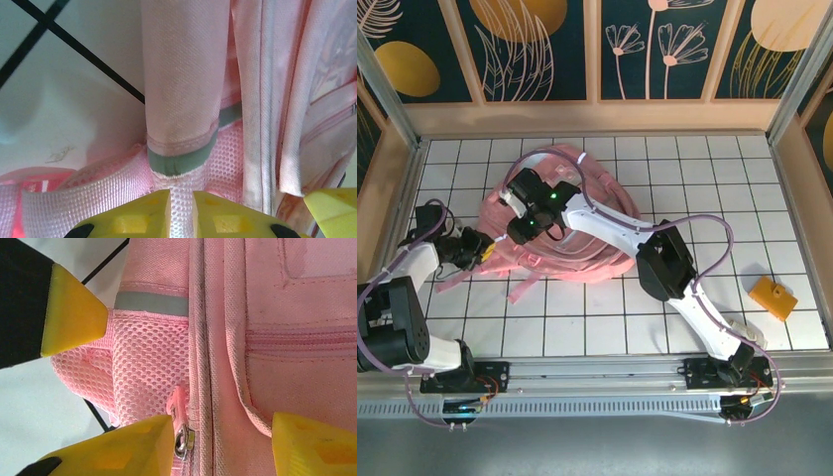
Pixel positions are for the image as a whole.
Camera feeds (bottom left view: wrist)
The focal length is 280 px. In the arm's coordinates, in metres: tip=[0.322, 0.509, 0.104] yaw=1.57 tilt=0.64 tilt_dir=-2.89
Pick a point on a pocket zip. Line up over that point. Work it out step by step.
Pocket zip: pixel (341, 339)
Where the gripper would land: (234, 411)
Gap right in the picture ≈ 0.049 m
Gap up in the picture ≈ 0.031 m
Picture right, in the arm's axes = (cos(yaw), sin(yaw)) = (cos(1.57), sin(1.57)) = (0.001, 1.000)
Picture up, in the arm's axes = (-sin(yaw), cos(yaw)) = (-1.000, 0.001)
Move = gap right * picture right + gap up * picture up = 0.049 * (0.001, 1.000) + 0.031 * (-1.000, 0.001) = (-0.031, 0.049) m
Goal = tip + move = (0.322, 0.509) + (-0.031, 0.049) = (0.291, 0.558) m
Length of the move = sqrt((-0.031)^2 + 0.049^2) = 0.058 m
Already lined up (within 0.02 m)? 0.058 >= 0.02, so no
